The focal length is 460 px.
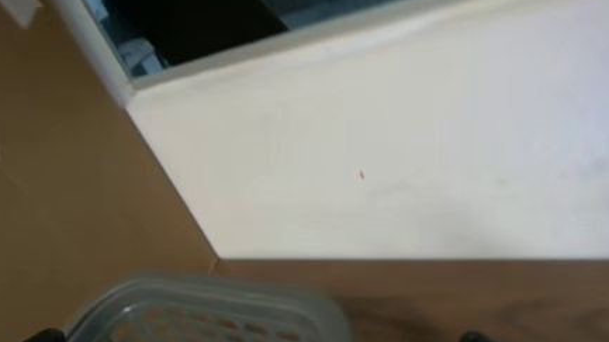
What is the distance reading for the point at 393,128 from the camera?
0.604 metres

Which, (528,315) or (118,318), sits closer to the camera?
(118,318)

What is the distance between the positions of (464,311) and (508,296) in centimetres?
5.9

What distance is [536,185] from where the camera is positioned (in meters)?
0.591

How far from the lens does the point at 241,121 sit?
26.49 inches

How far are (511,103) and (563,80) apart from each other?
53 mm

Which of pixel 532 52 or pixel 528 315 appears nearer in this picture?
pixel 532 52

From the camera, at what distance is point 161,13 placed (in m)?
0.655

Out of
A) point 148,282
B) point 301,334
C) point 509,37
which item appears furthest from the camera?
point 509,37

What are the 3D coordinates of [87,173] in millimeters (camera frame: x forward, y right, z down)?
(645, -321, 4)

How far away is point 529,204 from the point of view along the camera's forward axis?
0.611 meters

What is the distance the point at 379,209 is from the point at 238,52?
30.5 centimetres

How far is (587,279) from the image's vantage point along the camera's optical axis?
608 millimetres

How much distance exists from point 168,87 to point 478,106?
1.401ft

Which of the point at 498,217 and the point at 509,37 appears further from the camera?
the point at 498,217

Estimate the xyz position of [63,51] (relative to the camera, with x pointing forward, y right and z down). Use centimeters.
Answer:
(63.1, -34.7, -17.3)

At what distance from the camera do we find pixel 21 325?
53.2cm

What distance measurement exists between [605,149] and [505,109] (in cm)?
11.4

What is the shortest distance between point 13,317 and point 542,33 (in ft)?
2.227

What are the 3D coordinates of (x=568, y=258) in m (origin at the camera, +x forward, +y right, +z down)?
(0.641, 0.350, 0.118)

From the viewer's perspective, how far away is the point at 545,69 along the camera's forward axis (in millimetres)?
508

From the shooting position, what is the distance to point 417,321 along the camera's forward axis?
25.14 inches

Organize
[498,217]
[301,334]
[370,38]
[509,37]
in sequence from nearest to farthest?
[301,334] < [509,37] < [370,38] < [498,217]
